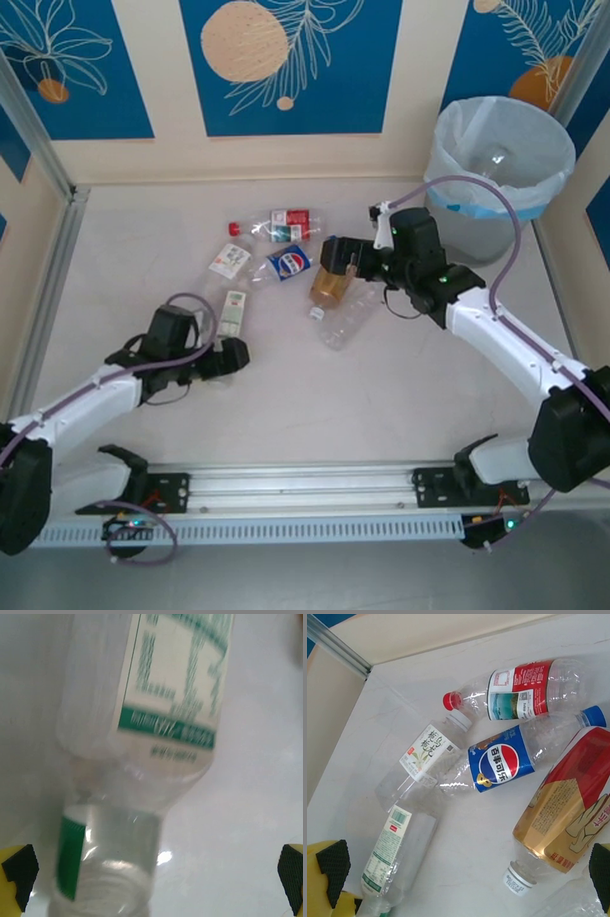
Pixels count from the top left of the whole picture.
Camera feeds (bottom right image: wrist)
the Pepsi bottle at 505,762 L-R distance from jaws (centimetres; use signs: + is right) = 4
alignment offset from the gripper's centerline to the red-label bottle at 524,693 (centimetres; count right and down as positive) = [7, -1]
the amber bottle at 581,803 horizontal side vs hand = right
